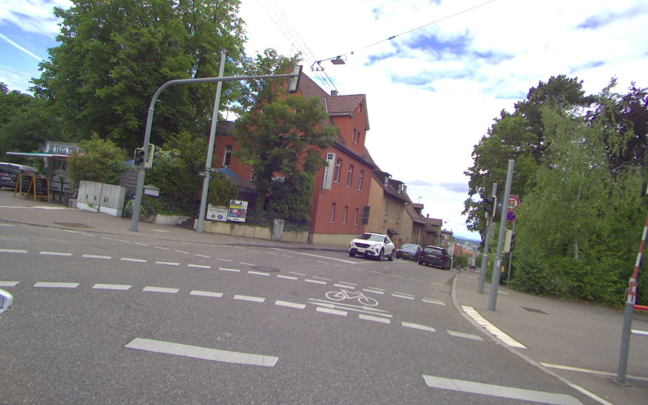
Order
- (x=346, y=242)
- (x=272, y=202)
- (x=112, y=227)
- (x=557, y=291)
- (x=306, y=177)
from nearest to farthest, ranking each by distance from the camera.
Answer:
1. (x=557, y=291)
2. (x=112, y=227)
3. (x=272, y=202)
4. (x=306, y=177)
5. (x=346, y=242)

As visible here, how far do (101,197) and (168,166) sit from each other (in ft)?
12.4

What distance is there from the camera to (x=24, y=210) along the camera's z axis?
13821 millimetres

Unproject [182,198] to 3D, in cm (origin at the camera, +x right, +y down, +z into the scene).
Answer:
(-733, -65, 1709)

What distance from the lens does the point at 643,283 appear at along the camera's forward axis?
36.1ft

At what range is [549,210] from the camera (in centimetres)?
1136

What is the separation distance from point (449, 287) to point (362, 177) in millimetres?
20303

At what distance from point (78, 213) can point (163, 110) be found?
852 cm

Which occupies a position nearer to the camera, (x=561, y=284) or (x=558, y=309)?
(x=558, y=309)

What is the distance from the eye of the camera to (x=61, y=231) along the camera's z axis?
34.6 feet

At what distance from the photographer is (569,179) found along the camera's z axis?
1235cm

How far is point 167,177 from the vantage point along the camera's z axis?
15.7m

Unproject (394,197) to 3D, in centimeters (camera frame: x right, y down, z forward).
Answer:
(852, -167, 4110)

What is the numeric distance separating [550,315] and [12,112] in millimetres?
50232

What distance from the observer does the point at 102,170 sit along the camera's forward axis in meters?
16.7

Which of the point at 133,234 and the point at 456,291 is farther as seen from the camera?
the point at 133,234

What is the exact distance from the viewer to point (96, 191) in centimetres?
1620

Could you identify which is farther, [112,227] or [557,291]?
[112,227]

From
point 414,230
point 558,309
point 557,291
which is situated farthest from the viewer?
point 414,230

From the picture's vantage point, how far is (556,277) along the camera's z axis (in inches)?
450

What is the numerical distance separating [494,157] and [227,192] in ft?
85.4

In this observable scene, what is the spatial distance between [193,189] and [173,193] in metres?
1.08

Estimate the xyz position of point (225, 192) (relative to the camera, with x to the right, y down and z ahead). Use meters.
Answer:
(-5.08, -0.94, 16.94)
